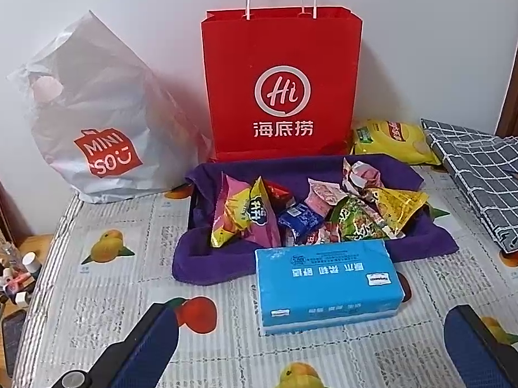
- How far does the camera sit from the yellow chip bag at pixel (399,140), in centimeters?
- 63.0 cm
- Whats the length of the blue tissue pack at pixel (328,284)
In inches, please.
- 6.0 in
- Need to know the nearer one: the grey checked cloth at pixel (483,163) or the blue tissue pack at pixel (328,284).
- the blue tissue pack
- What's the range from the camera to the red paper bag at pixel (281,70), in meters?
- 0.472 m
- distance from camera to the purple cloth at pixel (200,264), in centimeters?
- 40.2 cm
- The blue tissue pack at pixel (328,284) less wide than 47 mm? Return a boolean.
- false
